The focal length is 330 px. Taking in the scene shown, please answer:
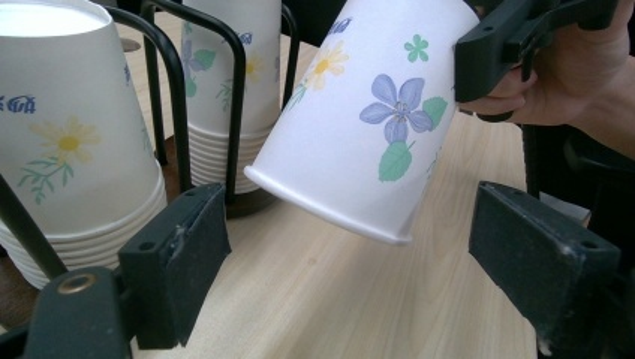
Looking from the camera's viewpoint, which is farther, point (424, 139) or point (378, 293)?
point (378, 293)

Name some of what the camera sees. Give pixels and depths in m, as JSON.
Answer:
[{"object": "cup", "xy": [360, 127], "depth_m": 0.099}]

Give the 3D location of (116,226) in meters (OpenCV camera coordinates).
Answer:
(-0.091, 0.021, 0.146)

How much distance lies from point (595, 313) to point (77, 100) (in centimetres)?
15.4

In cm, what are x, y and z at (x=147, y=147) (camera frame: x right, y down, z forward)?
(-8.1, -1.5, 15.3)

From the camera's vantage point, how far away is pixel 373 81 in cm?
9.9

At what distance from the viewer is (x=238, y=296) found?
0.19 metres

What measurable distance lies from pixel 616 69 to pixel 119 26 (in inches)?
21.82

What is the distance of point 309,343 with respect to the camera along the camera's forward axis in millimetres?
181

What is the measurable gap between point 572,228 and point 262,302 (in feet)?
0.54

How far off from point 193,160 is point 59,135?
0.351 ft

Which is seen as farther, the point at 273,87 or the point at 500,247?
the point at 273,87

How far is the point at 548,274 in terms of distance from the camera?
65 mm

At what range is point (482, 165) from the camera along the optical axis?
1.242ft

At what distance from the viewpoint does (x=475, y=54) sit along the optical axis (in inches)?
4.09

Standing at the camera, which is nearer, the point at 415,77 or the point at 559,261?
the point at 559,261

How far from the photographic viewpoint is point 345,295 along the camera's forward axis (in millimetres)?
209

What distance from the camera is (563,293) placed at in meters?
0.06
